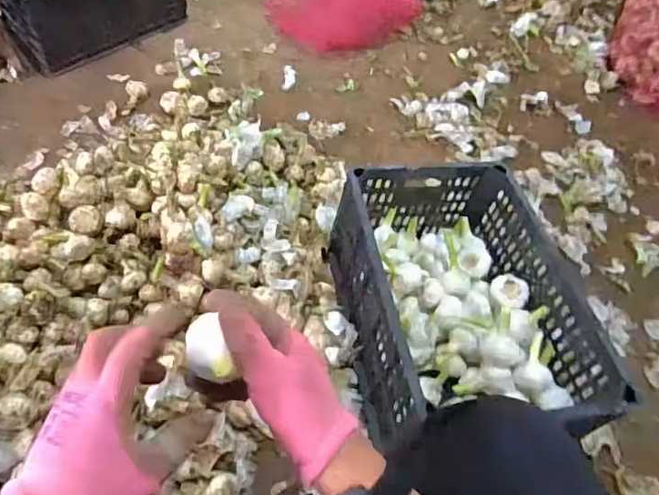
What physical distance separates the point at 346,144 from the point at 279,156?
0.654ft

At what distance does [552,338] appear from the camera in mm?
871

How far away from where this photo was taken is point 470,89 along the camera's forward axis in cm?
138.9

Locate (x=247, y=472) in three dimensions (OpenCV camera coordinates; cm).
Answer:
(-12.8, 33.0, 78.9)

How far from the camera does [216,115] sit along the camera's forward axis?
118.4 cm

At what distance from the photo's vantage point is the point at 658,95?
1.399 metres

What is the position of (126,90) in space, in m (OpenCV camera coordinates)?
(-0.489, -0.378, 1.137)

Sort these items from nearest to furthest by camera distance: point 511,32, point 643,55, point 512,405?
1. point 512,405
2. point 643,55
3. point 511,32

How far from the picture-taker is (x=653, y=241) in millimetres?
1240

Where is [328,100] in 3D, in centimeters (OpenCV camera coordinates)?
(-0.8, -38.3, 129.5)

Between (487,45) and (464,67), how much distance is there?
0.122 m

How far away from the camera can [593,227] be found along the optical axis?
46.85 inches

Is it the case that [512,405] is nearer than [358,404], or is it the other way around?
[512,405]

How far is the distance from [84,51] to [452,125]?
0.945 metres

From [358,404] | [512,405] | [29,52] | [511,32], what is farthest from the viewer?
[511,32]

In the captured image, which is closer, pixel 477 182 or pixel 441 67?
pixel 477 182

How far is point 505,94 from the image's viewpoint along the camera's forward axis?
1403 mm

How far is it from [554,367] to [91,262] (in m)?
0.780

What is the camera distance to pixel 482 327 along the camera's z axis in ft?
2.816

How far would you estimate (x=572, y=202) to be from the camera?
49.79 inches

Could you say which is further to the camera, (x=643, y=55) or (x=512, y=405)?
(x=643, y=55)

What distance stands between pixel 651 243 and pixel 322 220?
712 millimetres

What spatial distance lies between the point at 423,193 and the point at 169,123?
0.577 meters
